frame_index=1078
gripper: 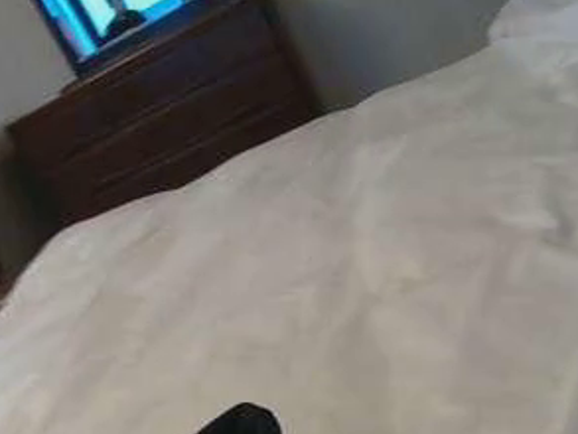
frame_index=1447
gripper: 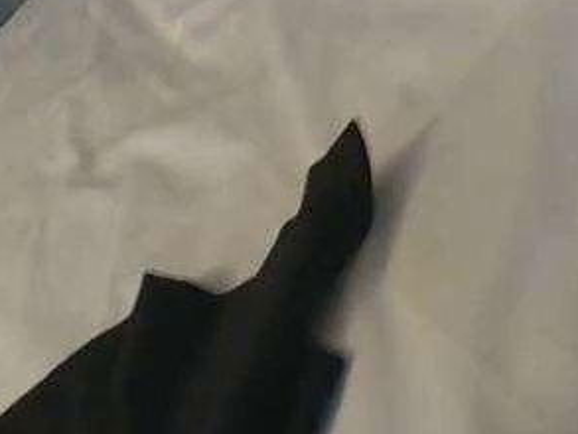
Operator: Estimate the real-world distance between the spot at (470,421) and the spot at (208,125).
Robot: Approx. 31 centimeters.
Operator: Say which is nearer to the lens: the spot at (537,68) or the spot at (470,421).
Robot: The spot at (470,421).
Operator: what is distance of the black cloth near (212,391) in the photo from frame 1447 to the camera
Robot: Approx. 33 centimeters.
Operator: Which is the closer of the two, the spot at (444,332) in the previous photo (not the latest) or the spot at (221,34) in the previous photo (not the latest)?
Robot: The spot at (444,332) in the previous photo (not the latest).
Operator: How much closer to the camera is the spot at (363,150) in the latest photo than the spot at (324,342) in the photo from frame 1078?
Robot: 27 centimeters.
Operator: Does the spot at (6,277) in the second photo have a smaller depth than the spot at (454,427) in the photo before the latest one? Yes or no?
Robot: No.
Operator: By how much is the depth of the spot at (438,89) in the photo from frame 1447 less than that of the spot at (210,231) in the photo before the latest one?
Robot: 72 centimeters.
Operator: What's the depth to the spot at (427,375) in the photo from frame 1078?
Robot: Approx. 52 centimeters.
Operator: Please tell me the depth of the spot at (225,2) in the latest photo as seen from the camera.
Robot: Approx. 61 centimeters.
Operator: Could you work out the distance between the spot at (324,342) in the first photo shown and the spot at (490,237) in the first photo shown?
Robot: Approx. 16 centimeters.
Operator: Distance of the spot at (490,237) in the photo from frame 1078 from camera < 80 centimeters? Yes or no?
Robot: Yes.
